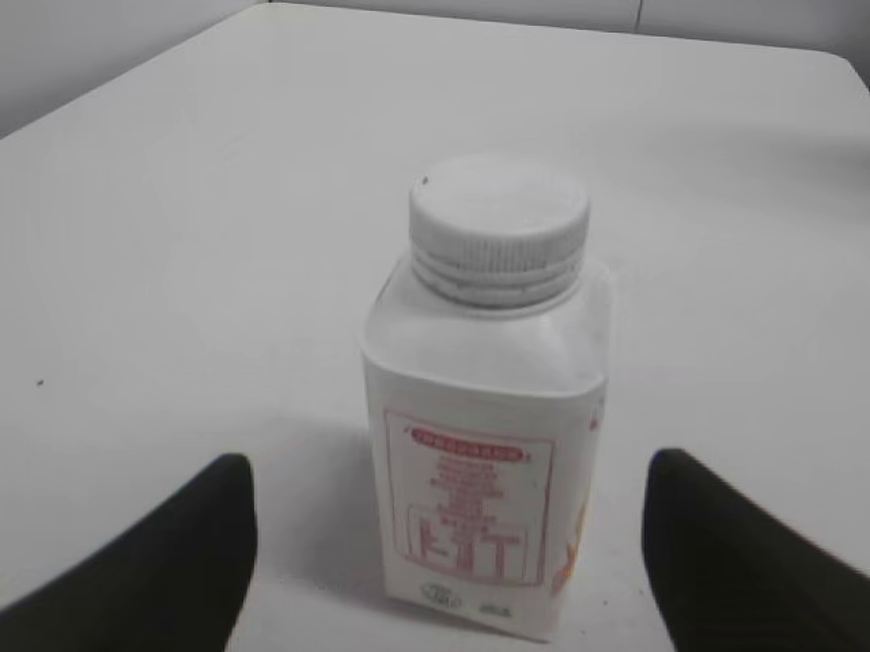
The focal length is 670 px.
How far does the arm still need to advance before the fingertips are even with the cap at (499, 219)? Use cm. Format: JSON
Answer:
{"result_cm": 2.7}
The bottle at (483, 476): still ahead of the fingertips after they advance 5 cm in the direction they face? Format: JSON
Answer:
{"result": false}
